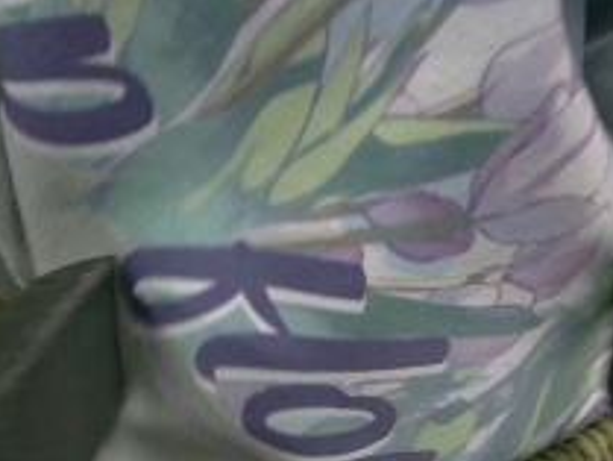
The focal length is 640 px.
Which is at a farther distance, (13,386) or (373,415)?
(373,415)

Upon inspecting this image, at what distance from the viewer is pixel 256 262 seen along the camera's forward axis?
0.331 ft

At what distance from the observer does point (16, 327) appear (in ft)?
0.24

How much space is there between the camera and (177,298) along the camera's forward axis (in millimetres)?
95

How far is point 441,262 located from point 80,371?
2.17 inches

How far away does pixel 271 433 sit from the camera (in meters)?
0.10

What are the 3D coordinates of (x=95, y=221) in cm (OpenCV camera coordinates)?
(-3.3, -0.1, 10.1)

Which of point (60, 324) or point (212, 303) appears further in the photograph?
point (212, 303)

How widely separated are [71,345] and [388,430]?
56 millimetres

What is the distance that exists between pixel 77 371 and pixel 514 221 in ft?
0.22

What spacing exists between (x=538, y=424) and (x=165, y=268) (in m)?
0.07

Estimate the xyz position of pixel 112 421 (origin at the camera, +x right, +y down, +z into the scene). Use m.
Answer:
(-0.027, 0.027, 0.088)

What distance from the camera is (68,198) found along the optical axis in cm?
10.4

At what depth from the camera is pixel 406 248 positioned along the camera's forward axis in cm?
9.9

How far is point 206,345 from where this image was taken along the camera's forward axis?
0.337 feet

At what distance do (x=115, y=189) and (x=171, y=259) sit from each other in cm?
1.5

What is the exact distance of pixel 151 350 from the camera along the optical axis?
91 millimetres

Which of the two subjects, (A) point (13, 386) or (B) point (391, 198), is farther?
(B) point (391, 198)

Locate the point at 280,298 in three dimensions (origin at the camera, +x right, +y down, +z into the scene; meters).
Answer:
(-0.004, 0.011, 0.101)

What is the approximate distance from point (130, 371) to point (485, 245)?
0.06m

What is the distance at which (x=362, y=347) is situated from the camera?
0.10m
